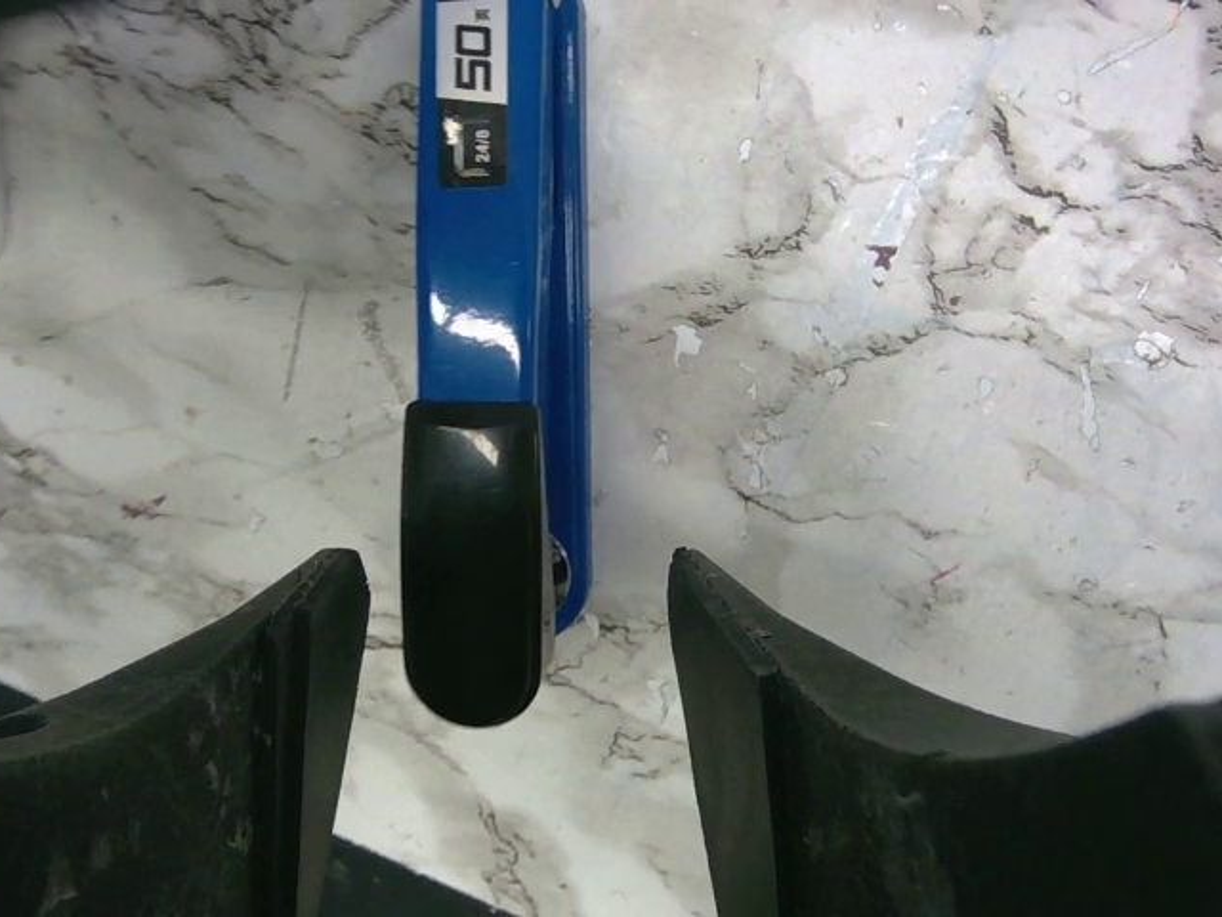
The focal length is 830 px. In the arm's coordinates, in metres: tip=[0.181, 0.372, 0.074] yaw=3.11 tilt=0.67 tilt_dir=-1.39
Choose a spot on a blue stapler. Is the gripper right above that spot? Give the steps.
Blue stapler: pixel (495, 421)
Spot straight below the gripper: (517, 562)
Error right in the image ≈ -0.004 m
Error up in the image ≈ 0.026 m
Image right, in the arm's axes = (cos(yaw), sin(yaw)) = (cos(3.11), sin(3.11)) = (-1.000, 0.032)
Image up, in the arm's axes = (-sin(yaw), cos(yaw)) = (-0.032, -1.000)
Move = error right × image right + error up × image up = -0.004 × (-1.000, 0.032) + 0.026 × (-0.032, -1.000) = (0.003, -0.026) m
Target = tip + move = (0.181, 0.372) + (0.003, -0.026) = (0.184, 0.346) m
Length of the move = √(0.003² + (-0.026)²) = 0.026 m
Lined up (within 0.02 m)? 0.026 ≥ 0.02, so no
